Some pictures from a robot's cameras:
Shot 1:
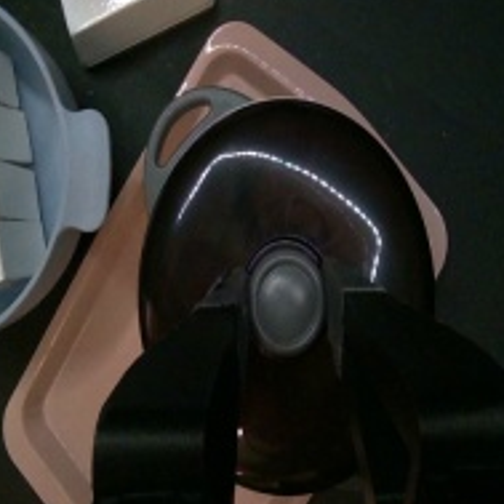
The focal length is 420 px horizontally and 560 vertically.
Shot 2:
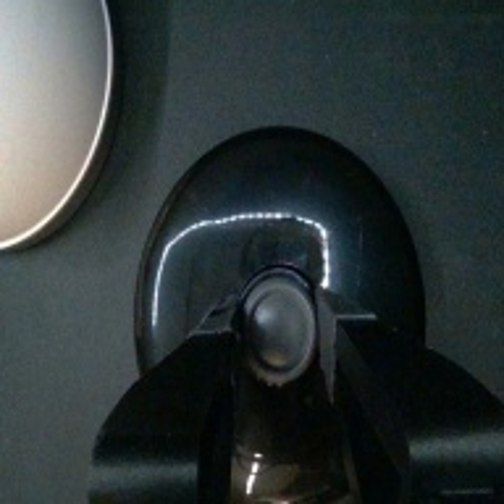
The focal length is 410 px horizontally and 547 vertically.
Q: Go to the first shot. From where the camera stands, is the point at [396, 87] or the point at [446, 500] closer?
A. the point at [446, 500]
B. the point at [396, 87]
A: A.
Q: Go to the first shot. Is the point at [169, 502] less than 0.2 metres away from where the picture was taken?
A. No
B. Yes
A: B.
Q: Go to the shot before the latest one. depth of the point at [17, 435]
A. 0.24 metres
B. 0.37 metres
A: A.
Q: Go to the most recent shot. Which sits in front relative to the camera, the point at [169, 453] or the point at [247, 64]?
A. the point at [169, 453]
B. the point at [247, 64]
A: A.
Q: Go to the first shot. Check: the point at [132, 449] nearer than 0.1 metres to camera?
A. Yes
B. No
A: A.
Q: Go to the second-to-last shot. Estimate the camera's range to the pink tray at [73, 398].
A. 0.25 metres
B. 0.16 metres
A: A.
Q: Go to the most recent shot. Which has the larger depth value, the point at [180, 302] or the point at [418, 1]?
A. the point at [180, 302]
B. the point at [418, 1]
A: B.
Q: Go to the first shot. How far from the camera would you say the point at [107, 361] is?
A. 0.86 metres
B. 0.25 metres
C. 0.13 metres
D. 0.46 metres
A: B.
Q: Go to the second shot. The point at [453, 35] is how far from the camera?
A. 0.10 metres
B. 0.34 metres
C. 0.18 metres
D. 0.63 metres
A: C.
